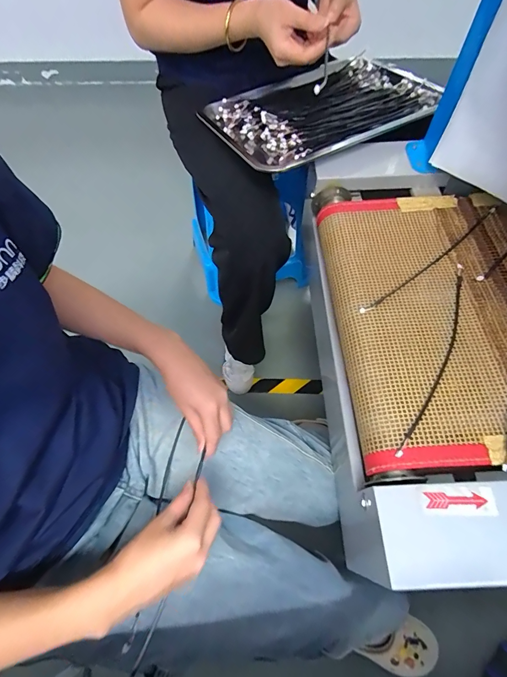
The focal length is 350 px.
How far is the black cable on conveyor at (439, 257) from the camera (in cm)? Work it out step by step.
Endpoints: (360, 314), (492, 213)
Real size ~ 22.8 cm
Apparent size = sqrt((492 - 360)**2 + (314 - 213)**2) = 166 px
Depth = focal length * real size / apparent size = 350 * 22.8 / 166 = 48.1 cm
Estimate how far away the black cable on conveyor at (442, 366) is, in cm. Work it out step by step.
Endpoints: (463, 268), (400, 458)
Real size ~ 24.0 cm
Apparent size = sqrt((463 - 400)**2 + (458 - 268)**2) = 200 px
Depth = focal length * real size / apparent size = 350 * 24.0 / 200 = 42.0 cm
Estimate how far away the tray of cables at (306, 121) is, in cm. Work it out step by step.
Endpoints: (228, 146), (423, 79)
Real size ~ 38.1 cm
Apparent size = sqrt((423 - 228)**2 + (146 - 79)**2) = 206 px
Depth = focal length * real size / apparent size = 350 * 38.1 / 206 = 64.7 cm
